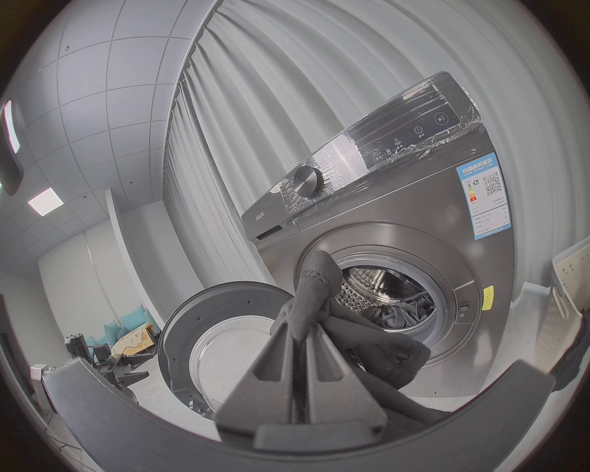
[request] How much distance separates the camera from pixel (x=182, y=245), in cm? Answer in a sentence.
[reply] By my estimate, pixel (x=182, y=245) is 333.2 cm from the camera.
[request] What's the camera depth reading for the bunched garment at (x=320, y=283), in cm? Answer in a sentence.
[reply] Looking through the camera, the bunched garment at (x=320, y=283) is about 8.4 cm away.
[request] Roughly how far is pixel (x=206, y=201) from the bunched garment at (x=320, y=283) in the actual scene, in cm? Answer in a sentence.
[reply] The distance of pixel (x=206, y=201) from the bunched garment at (x=320, y=283) is about 179.8 cm.
